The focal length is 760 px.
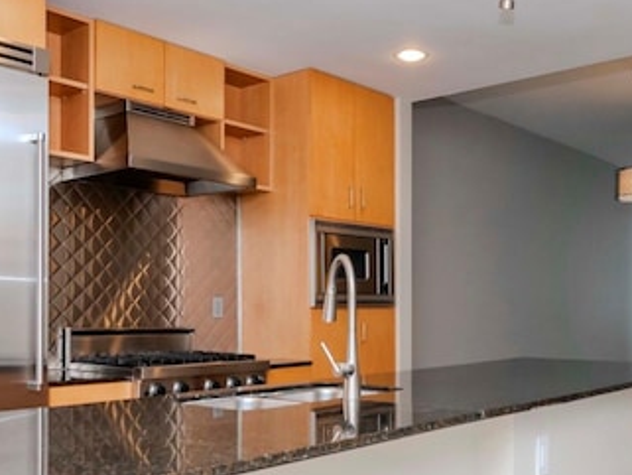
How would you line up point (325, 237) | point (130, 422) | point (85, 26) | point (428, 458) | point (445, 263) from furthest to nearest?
point (445, 263), point (325, 237), point (85, 26), point (428, 458), point (130, 422)

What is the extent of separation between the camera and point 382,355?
453 centimetres

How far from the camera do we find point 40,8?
316cm

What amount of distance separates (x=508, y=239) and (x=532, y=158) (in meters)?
0.89

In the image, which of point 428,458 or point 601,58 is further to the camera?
point 601,58

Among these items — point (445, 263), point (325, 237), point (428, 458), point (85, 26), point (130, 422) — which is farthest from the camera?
point (445, 263)

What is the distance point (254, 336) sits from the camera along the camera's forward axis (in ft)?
14.5

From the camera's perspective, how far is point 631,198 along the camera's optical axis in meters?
4.79

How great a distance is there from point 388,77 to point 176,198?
1355 millimetres

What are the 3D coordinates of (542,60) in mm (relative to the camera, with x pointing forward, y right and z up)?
(3992, 1192, 927)

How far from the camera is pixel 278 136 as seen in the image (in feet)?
14.4

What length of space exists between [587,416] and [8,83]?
7.92 ft

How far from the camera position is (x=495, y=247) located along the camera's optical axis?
20.5 ft

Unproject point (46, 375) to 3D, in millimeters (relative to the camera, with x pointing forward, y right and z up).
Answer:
(2985, -1008, -526)

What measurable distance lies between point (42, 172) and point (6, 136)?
168 mm

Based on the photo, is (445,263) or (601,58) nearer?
(601,58)

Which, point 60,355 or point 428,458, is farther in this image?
point 60,355

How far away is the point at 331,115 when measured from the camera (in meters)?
4.36

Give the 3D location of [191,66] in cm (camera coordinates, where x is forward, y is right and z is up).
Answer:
(399, -60, 84)

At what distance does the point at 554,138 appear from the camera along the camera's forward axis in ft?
23.2

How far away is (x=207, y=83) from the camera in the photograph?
4.07 m

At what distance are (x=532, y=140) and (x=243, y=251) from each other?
3.46 metres

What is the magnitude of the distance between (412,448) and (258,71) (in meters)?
2.81
